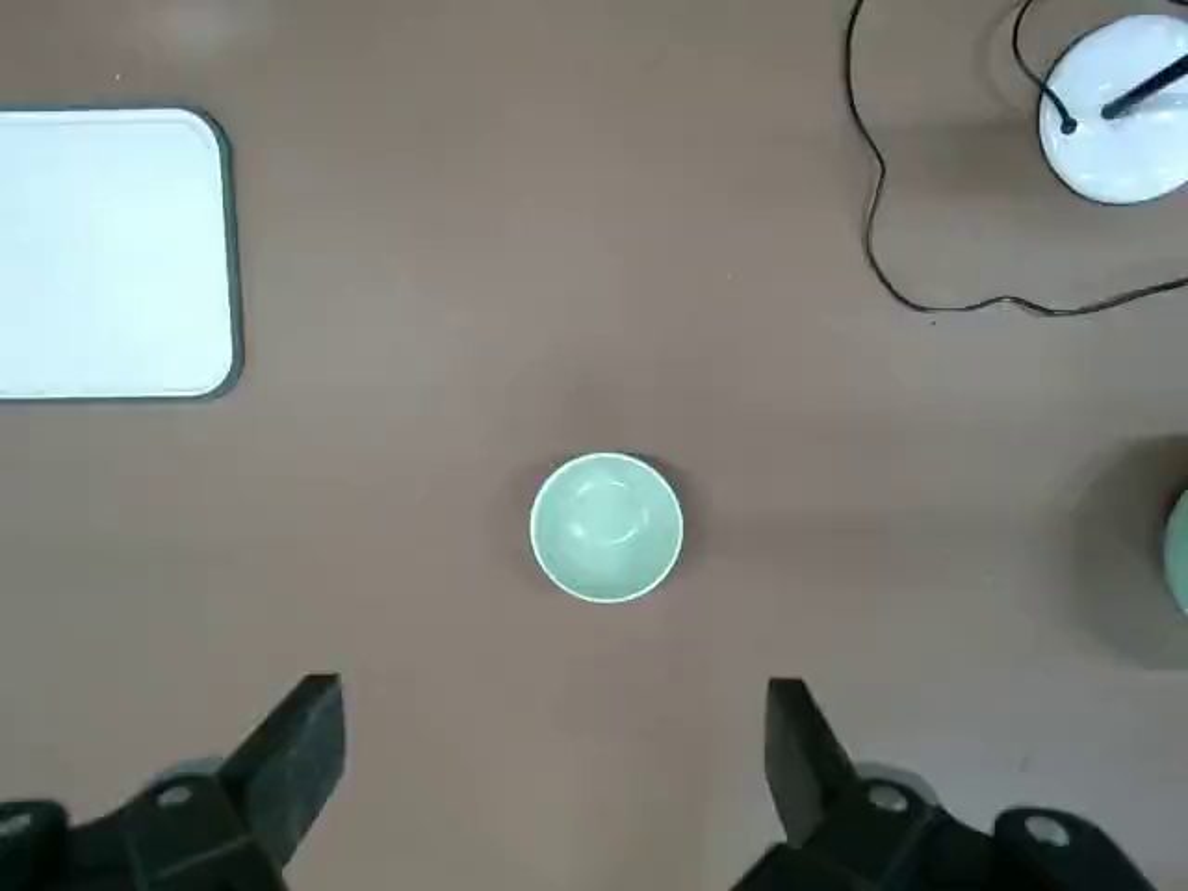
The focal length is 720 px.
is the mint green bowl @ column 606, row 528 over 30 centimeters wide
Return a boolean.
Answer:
False
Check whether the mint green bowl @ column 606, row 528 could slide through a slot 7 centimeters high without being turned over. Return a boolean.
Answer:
True
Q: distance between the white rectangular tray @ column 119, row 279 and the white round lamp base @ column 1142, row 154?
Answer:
~84.5 centimeters.
